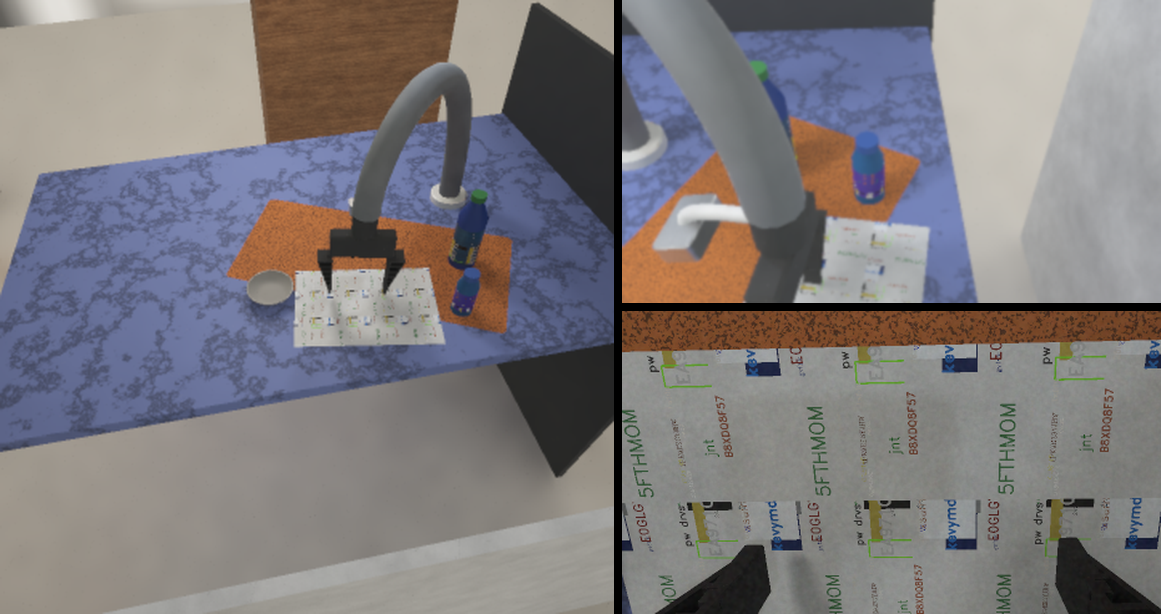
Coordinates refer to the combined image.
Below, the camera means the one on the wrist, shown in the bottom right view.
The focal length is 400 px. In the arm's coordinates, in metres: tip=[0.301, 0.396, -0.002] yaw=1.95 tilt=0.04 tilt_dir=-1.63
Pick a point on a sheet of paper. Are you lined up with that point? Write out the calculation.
Sheet of paper: at (943, 494)
Going straight down, the gripper lands at: (916, 539)
Error right in the image ≈ 0.011 m
Error up in the image ≈ 0.020 m
Image right, in the arm's axes = (cos(yaw), sin(yaw)) = (cos(1.95), sin(1.95)) = (-0.370, 0.929)
Image up, in the arm's axes = (-sin(yaw), cos(yaw)) = (-0.929, -0.370)
Move = error right × image right + error up × image up = 0.011 × (-0.370, 0.929) + 0.020 × (-0.929, -0.370) = (-0.023, 0.003) m
Goal = tip + move = (0.301, 0.396) + (-0.023, 0.003) = (0.278, 0.399) m
Distance to move = √((-0.023)² + 0.003²) = 0.023 m
Lined up (within 0.02 m)? 0.023 ≥ 0.02, so no
